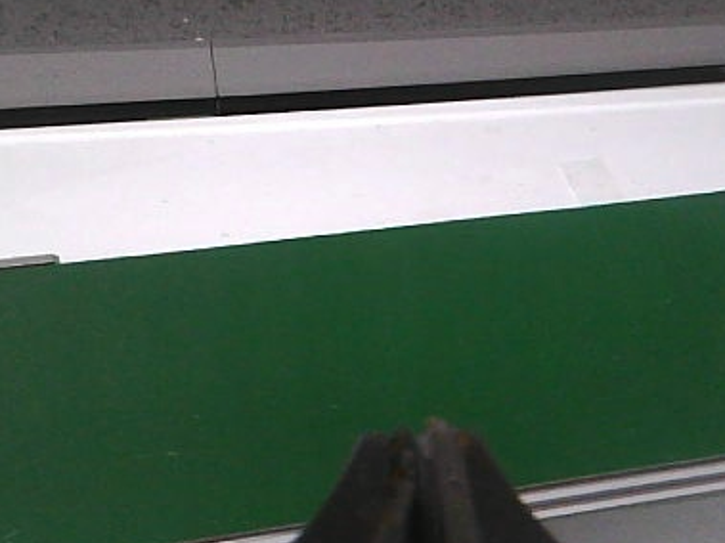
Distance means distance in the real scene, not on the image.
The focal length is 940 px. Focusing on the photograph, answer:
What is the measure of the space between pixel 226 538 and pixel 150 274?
13.7cm

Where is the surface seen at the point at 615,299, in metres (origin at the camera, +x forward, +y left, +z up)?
(0.412, -0.112, -0.012)

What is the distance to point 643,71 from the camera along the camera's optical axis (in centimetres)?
65.6

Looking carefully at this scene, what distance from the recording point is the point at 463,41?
0.616 metres

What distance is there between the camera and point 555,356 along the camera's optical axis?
388 millimetres

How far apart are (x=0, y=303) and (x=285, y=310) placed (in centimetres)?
12.0

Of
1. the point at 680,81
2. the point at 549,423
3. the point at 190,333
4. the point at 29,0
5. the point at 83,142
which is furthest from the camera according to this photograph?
the point at 680,81

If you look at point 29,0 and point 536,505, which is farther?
point 29,0

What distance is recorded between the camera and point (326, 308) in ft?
1.336

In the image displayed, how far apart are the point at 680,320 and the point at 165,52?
35.9 centimetres

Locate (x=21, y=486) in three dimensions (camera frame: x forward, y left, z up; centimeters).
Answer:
(34.3, 12.1, -7.7)

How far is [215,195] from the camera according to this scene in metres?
0.567

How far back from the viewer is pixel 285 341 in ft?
1.291

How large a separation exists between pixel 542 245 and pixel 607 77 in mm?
267

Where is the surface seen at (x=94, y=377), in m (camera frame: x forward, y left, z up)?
(0.379, 0.106, -0.042)

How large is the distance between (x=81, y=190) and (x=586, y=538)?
13.81 inches

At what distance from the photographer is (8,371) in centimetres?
38.1

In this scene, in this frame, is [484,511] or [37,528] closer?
[484,511]

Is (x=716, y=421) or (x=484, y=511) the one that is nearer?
(x=484, y=511)

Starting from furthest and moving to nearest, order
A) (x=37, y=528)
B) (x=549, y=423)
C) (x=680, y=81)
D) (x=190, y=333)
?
(x=680, y=81)
(x=190, y=333)
(x=549, y=423)
(x=37, y=528)

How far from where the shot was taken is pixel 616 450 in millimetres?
354

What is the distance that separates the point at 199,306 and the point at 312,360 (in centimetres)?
5.7

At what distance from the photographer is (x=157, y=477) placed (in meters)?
0.346
